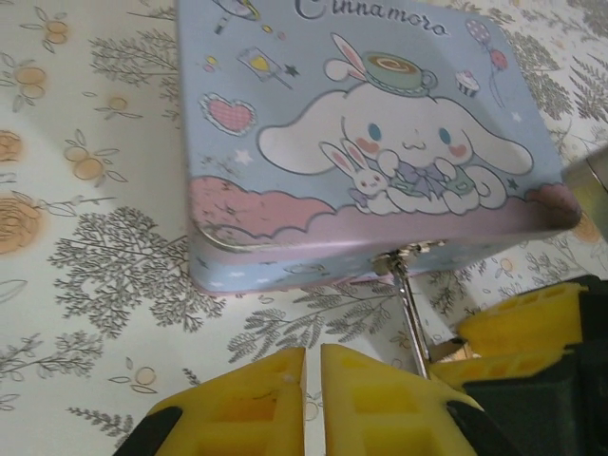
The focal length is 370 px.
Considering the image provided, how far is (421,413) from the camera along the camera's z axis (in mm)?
60

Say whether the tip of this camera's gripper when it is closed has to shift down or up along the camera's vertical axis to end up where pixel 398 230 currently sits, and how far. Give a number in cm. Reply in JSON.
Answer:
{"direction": "up", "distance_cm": 3.4}

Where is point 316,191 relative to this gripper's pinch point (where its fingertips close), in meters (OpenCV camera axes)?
(0.002, -0.047, 0.035)

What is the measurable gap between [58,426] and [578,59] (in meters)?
0.517

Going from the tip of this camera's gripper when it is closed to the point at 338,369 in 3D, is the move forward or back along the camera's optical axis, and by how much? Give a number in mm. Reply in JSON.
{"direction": "back", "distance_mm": 17}

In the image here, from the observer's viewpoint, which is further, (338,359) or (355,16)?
(355,16)

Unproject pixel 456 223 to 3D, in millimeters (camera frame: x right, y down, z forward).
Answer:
(57, -2, 142)

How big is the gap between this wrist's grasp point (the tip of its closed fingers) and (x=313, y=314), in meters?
0.094

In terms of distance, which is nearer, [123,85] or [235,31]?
[235,31]

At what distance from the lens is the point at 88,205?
0.173 metres

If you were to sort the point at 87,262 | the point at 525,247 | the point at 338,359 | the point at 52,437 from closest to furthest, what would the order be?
the point at 338,359 < the point at 52,437 < the point at 87,262 < the point at 525,247

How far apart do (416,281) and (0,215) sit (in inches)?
8.19

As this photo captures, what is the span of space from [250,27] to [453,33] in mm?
109

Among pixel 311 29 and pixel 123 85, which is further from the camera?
pixel 123 85

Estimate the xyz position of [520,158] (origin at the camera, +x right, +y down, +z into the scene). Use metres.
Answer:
(0.098, -0.032, 0.169)

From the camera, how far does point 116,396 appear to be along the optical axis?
0.485ft

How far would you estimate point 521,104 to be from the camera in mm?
184

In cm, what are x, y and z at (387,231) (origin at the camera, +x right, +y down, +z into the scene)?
(2.8, 0.1, 13.1)

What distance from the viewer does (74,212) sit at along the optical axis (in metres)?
0.170

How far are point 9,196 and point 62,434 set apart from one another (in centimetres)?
10.4

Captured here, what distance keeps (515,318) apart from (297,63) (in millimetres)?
161

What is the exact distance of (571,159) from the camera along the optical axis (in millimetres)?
311

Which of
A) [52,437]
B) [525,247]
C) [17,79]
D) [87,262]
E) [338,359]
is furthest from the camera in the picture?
[525,247]

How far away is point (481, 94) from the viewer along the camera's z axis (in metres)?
0.177

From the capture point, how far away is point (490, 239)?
156 mm

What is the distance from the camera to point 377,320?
0.197 metres

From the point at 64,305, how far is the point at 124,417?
5.3cm
